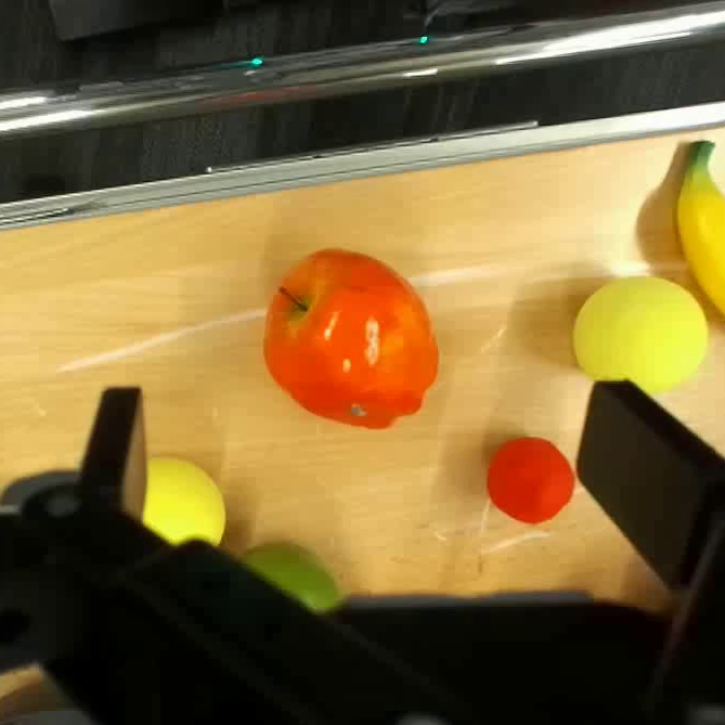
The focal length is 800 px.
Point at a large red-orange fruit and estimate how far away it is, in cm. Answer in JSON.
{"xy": [350, 339], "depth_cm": 33.9}
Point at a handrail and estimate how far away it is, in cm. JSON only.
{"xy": [247, 87], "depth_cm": 40.6}
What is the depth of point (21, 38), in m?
1.053
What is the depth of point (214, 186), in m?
0.407
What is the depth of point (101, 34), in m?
1.050
